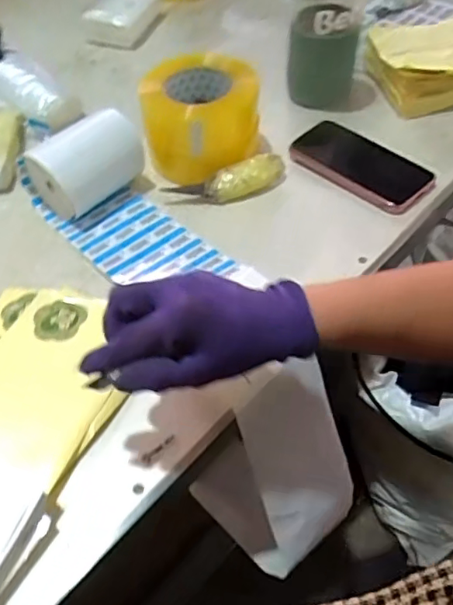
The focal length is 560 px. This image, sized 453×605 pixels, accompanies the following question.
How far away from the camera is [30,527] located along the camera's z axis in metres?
0.415

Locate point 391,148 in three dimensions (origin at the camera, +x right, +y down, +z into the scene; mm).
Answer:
(192, -179, 699)

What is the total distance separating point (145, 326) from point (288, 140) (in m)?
0.458

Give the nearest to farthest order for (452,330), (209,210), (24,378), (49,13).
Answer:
(452,330), (24,378), (209,210), (49,13)

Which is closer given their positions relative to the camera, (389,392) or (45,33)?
(389,392)

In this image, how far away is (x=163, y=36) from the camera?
33.30 inches

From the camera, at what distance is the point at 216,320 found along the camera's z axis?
385 millimetres

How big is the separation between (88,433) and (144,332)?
0.488 ft

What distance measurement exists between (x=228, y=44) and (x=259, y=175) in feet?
1.128

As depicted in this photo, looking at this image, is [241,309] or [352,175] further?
[352,175]

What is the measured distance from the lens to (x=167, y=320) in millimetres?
377

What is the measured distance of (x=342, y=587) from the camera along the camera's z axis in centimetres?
81.8

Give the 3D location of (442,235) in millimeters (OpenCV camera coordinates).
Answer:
(294, -89, 813)

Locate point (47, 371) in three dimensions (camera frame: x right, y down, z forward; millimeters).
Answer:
(-166, 64, 508)

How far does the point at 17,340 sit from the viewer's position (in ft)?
1.732

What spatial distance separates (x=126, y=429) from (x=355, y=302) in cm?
22.2

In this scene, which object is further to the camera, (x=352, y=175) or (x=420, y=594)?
(x=352, y=175)

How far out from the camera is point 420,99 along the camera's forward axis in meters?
0.743

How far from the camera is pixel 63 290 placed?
0.578 meters

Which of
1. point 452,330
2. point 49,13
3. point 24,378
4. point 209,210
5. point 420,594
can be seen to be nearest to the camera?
point 420,594

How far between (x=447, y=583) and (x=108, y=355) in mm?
284

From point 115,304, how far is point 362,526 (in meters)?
0.652

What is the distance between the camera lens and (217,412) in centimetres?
49.0
